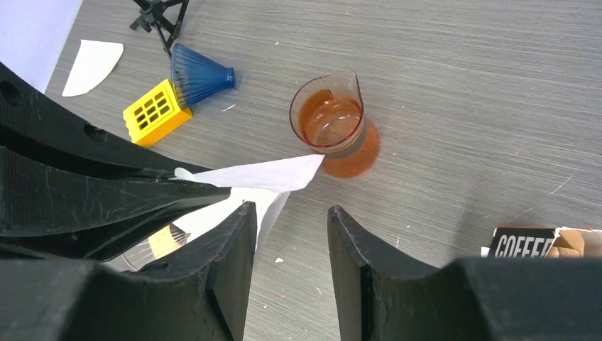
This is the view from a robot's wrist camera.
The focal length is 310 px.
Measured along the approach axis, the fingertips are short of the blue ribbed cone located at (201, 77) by 310 millimeters.
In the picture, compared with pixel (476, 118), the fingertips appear lower.
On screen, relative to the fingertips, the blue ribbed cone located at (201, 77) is higher.
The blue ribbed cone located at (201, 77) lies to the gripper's left.
